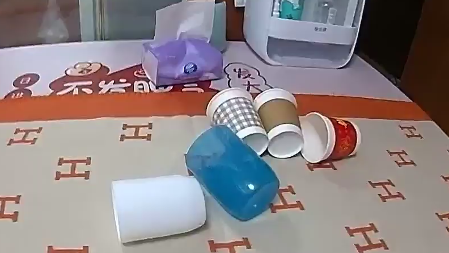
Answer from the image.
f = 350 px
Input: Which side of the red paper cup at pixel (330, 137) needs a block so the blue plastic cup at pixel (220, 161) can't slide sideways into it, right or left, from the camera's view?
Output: left
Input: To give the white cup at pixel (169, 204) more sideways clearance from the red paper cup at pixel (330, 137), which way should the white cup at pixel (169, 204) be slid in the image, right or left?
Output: left
